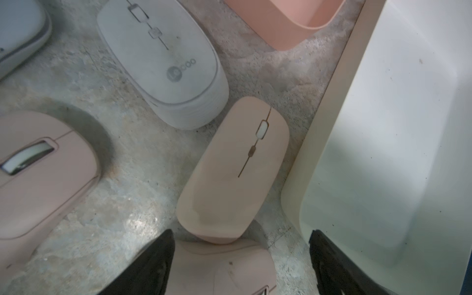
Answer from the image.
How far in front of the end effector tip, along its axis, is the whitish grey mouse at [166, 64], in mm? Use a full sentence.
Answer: The whitish grey mouse at [166, 64] lies ahead of the gripper tips, along the gripper axis, by 48 millimeters.
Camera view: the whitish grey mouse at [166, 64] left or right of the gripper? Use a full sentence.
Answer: Horizontally, the whitish grey mouse at [166, 64] is offset from the gripper to the left.
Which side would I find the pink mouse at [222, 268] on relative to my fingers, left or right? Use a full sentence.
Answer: In the photo, the pink mouse at [222, 268] is found to the left of the gripper.
